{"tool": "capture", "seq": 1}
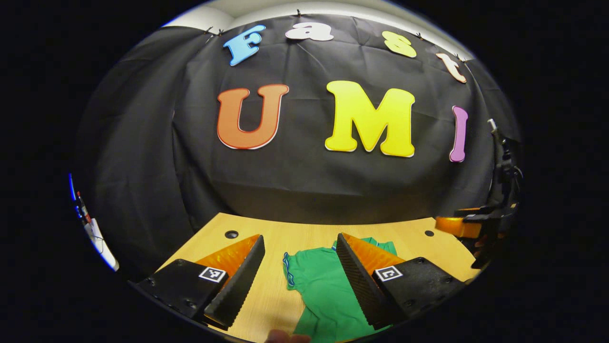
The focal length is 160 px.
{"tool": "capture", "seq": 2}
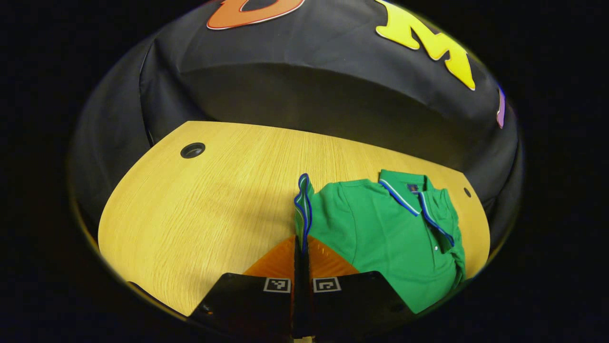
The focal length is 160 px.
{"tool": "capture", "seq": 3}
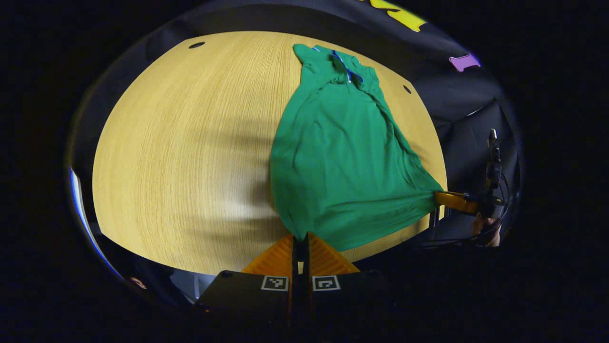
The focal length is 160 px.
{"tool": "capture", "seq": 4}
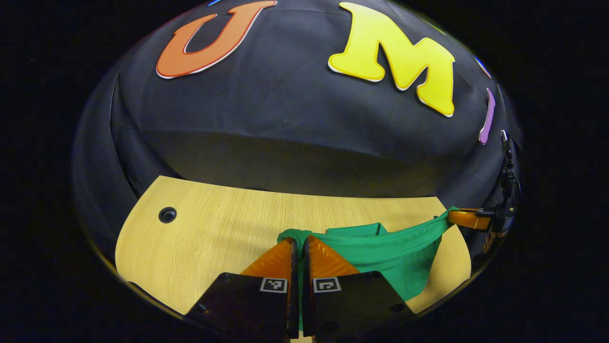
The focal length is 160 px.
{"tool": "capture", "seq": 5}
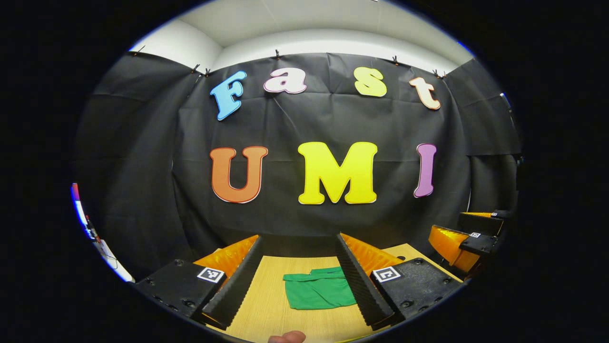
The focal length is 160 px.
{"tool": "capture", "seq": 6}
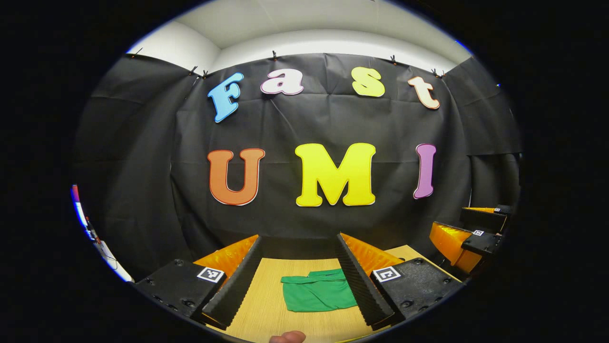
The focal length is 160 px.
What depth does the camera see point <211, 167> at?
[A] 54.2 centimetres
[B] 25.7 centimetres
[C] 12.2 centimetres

[A] 54.2 centimetres

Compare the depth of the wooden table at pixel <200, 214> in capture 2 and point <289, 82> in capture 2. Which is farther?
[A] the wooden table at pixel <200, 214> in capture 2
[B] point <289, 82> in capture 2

[B] point <289, 82> in capture 2

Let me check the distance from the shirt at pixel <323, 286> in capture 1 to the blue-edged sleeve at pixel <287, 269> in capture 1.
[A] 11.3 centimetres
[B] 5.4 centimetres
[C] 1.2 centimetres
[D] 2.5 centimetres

[A] 11.3 centimetres

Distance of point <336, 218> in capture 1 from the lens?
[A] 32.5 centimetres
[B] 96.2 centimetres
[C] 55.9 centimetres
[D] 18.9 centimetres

[C] 55.9 centimetres

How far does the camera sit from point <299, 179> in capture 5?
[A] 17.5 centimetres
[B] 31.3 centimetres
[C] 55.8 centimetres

[C] 55.8 centimetres

